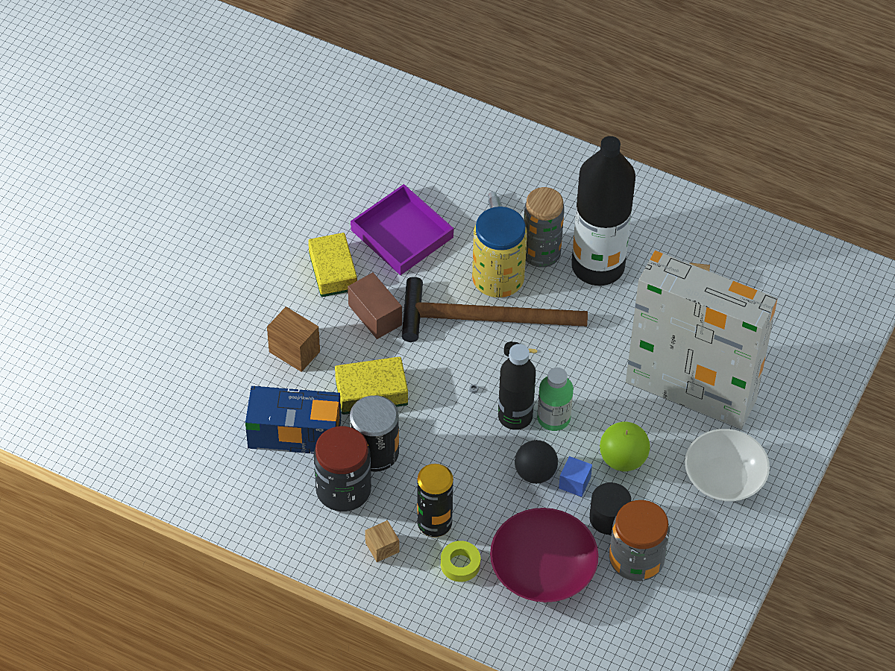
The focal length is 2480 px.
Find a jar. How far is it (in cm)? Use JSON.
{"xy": [639, 540], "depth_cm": 363.1}
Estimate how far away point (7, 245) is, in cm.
406.1
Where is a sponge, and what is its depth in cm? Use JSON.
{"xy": [332, 264], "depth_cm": 400.0}
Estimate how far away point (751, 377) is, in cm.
375.3
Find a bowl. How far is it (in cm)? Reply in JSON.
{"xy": [544, 555], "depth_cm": 373.6}
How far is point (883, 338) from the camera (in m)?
3.975
